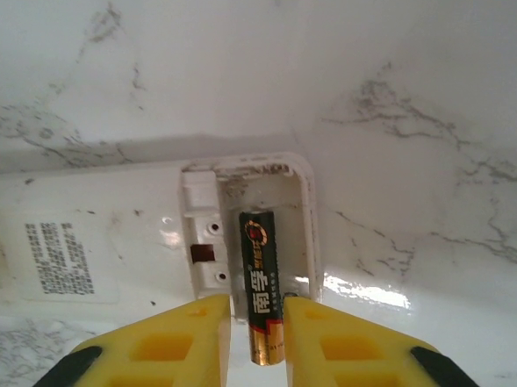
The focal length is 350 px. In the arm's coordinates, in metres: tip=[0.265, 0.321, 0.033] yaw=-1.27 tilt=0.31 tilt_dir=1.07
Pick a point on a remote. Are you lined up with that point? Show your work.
Remote: pixel (107, 220)
Going straight down, the gripper lands at: (261, 301)
Error right in the image ≈ -0.048 m
Error up in the image ≈ 0.020 m
Image right, in the arm's axes = (cos(yaw), sin(yaw)) = (cos(-1.27), sin(-1.27)) = (0.296, -0.955)
Image up, in the arm's axes = (-sin(yaw), cos(yaw)) = (0.955, 0.296)
Move = error right × image right + error up × image up = -0.048 × (0.296, -0.955) + 0.020 × (0.955, 0.296) = (0.005, 0.052) m
Goal = tip + move = (0.265, 0.321) + (0.005, 0.052) = (0.270, 0.373) m
Distance to move = √(0.005² + 0.052²) = 0.052 m
Lined up (within 0.02 m)? 0.052 ≥ 0.02, so no
